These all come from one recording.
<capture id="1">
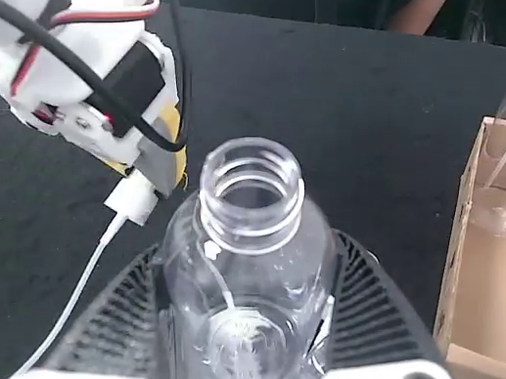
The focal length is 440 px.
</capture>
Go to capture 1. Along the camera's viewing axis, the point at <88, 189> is 0.298 metres out.
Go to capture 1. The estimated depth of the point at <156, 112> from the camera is 0.180 metres.
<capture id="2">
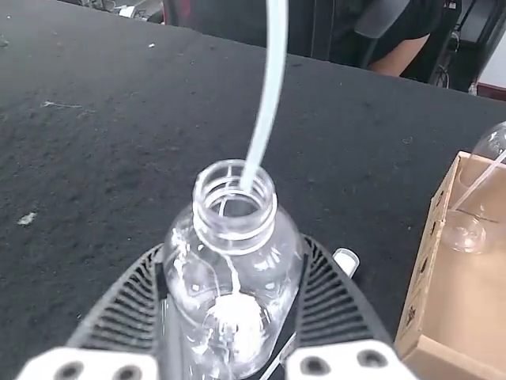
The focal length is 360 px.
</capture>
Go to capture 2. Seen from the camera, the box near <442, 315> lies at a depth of 0.214 metres.
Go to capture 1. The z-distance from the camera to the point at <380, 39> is 0.352 metres.
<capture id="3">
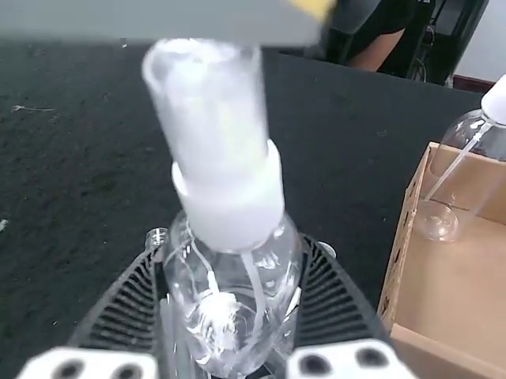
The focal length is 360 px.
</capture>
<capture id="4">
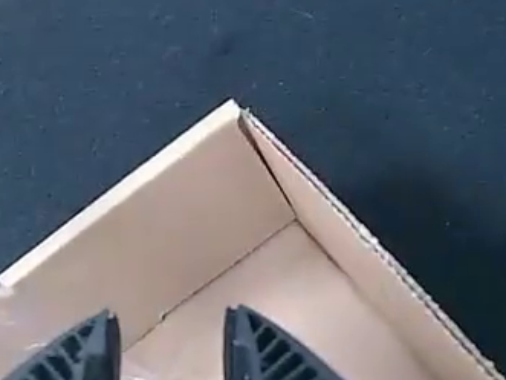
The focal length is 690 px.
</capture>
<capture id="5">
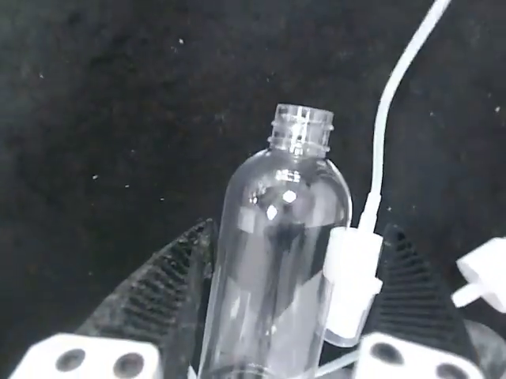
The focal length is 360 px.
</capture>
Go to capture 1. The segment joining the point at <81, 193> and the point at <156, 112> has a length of 0.142 metres.
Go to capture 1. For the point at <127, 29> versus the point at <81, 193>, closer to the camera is the point at <127, 29>.
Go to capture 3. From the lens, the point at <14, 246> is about 0.250 metres away.
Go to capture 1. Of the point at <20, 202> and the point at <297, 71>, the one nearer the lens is the point at <20, 202>.
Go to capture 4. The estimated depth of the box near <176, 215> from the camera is 0.168 metres.
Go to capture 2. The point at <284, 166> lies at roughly 0.292 metres from the camera.
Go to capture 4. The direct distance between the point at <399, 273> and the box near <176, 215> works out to 0.063 metres.
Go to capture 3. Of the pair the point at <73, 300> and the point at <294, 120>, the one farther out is the point at <294, 120>.
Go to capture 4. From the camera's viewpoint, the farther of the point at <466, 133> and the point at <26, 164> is the point at <26, 164>.
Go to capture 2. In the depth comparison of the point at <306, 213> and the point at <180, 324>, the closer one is the point at <180, 324>.
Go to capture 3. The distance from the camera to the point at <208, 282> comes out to 0.108 metres.
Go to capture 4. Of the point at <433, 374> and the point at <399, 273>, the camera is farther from the point at <433, 374>.
